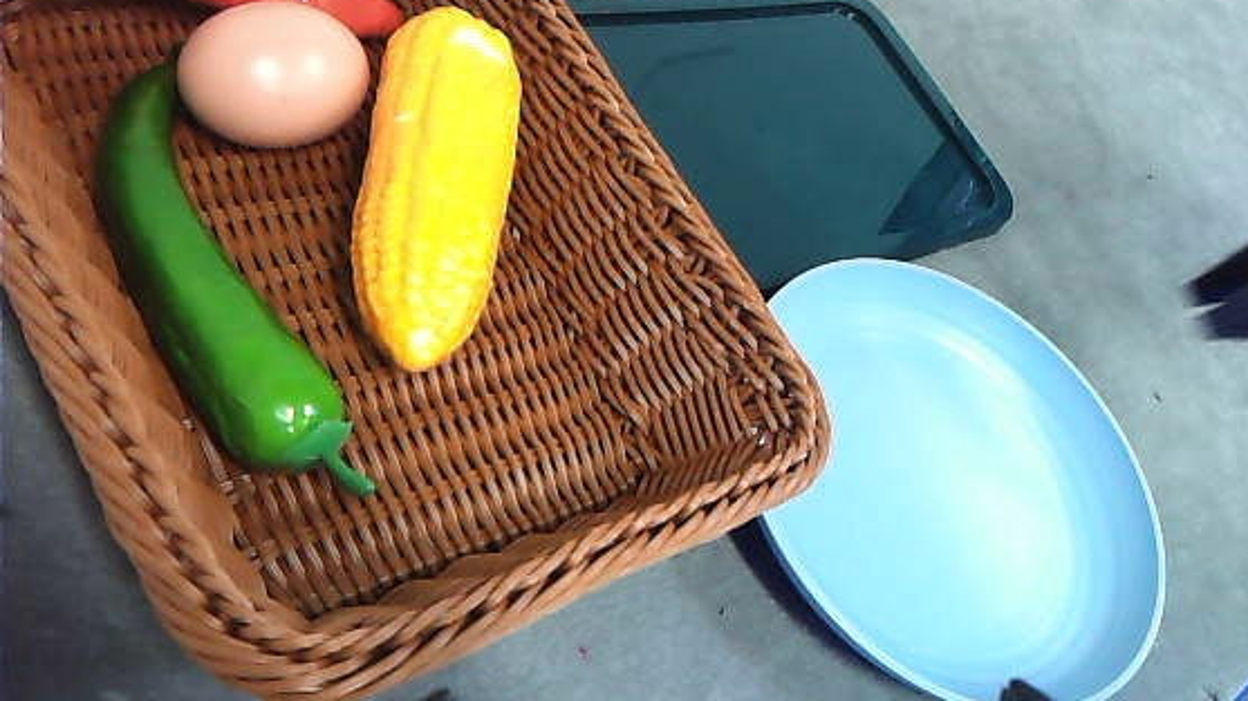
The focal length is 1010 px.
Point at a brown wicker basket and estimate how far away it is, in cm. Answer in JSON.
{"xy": [653, 410], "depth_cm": 35.2}
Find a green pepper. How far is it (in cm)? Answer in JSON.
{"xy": [213, 301], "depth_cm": 27.5}
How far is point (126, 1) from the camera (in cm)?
34.4
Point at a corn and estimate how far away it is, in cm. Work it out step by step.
Pixel: (438, 180)
Edges: (364, 177), (507, 203)
Apparent size = √((507 - 364)² + (203 - 177)²) = 145 px
Actual size ≈ 4.3 cm
Depth = focal length × actual size / apparent size = 1010 × 4.3 / 145 = 30.0 cm
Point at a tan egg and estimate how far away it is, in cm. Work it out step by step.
Pixel: (276, 70)
Edges: (274, 3), (274, 146)
Apparent size = 146 - 3 = 143 px
Actual size ≈ 4.3 cm
Depth = focal length × actual size / apparent size = 1010 × 4.3 / 143 = 30.4 cm
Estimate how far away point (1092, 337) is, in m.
0.525
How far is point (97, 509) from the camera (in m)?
0.277
